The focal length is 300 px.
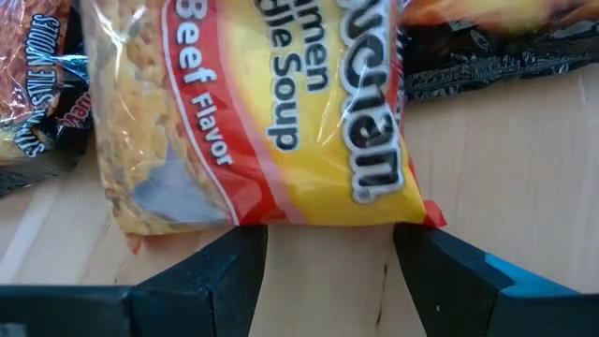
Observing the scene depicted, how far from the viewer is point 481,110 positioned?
0.120 meters

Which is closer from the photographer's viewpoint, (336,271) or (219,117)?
(219,117)

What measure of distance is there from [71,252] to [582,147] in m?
0.219

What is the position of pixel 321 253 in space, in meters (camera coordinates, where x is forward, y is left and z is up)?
(0.117, -0.007, -0.031)

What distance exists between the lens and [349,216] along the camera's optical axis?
3.48 inches

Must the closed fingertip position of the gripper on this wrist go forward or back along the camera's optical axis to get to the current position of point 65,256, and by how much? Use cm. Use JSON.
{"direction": "forward", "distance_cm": 3.2}

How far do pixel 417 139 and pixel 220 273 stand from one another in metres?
0.093

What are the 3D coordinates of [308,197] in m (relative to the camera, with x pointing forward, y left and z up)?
(0.087, -0.002, -0.007)

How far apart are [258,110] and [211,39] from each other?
0.079 feet

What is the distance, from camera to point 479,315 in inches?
2.44

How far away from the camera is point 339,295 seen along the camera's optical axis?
112 mm

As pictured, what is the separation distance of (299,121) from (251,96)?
1.6cm

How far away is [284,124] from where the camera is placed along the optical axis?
8.4 cm

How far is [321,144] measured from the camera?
8.3 centimetres

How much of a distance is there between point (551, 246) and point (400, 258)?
53 millimetres

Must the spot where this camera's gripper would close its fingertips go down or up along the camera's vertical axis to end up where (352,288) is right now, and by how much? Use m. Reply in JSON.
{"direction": "down", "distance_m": 0.024}

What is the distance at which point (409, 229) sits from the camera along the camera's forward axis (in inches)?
3.70

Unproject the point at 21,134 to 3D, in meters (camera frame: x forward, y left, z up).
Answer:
(0.121, 0.113, 0.015)

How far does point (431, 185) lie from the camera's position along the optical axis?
0.116 m

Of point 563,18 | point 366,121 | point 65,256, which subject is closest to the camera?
point 366,121

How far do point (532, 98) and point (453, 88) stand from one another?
3.2cm

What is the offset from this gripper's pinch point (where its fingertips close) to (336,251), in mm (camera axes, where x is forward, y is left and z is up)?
(6, -3, -11)

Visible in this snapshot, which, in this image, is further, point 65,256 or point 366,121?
point 65,256

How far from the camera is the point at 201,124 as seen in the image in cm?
8.9

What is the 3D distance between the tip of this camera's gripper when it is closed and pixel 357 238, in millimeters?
14

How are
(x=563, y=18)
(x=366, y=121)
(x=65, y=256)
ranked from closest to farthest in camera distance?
(x=366, y=121) < (x=563, y=18) < (x=65, y=256)

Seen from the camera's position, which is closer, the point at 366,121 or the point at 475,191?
the point at 366,121
